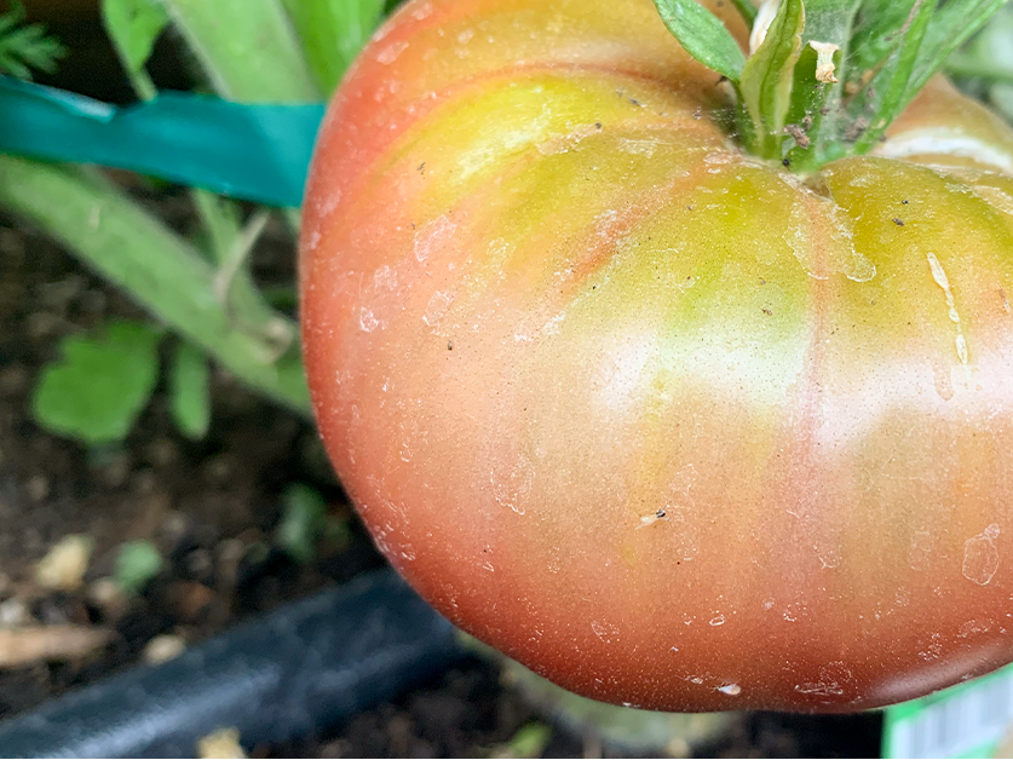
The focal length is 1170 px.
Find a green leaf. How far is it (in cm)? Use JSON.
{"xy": [99, 383], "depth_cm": 19.4}
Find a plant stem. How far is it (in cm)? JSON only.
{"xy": [147, 268], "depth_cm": 17.4}
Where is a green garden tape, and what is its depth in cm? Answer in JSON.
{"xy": [153, 136], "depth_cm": 15.8}
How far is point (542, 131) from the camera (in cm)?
11.7
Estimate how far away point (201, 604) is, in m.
0.191
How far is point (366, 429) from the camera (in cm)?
11.5
